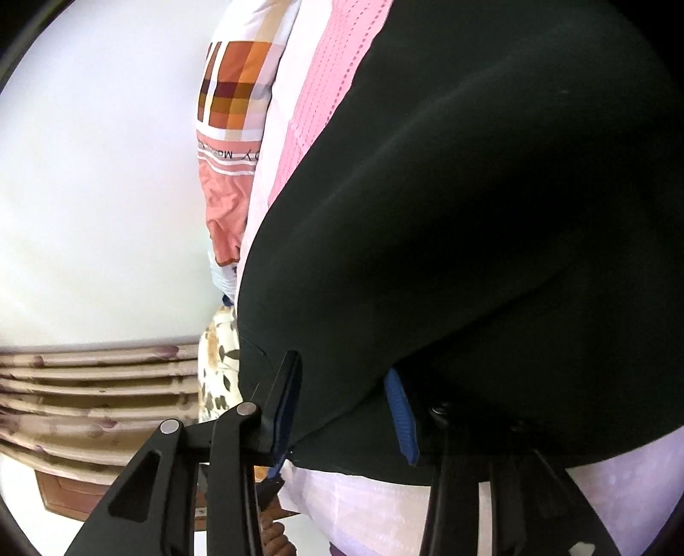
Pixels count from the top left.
(1) If I drew a straight line from the spot at pixel (x=271, y=84) to the spot at pixel (x=502, y=388), how long would it be?
1: 46.4 centimetres
2: 25.3 centimetres
Solution: 1: 46.4 centimetres
(2) depth from camera for the spot at pixel (x=352, y=509)
1: 18.1 centimetres
2: 35.4 centimetres
Solution: 1: 18.1 centimetres
(3) Where along the depth axis is the spot at pixel (x=177, y=393), counting from the camera?
1: 48.2 centimetres
2: 96.0 centimetres
Solution: 2: 96.0 centimetres
(4) What's the straight distance from the spot at pixel (x=482, y=383) over to the spot at pixel (x=177, y=393)?
1: 15.7 centimetres
2: 63.3 centimetres
3: 127.0 centimetres
4: 31.6 centimetres
Solution: 3: 127.0 centimetres
(5) Could you estimate how far the spot at pixel (x=271, y=84) is from the camera?
1: 65.5 centimetres
2: 7.3 centimetres
3: 15.1 centimetres
4: 31.5 centimetres
Solution: 4: 31.5 centimetres
(6) What's nearer the camera in this picture, the spot at pixel (x=200, y=193) or the spot at pixel (x=502, y=388)?
1: the spot at pixel (x=502, y=388)
2: the spot at pixel (x=200, y=193)
Solution: 1: the spot at pixel (x=502, y=388)
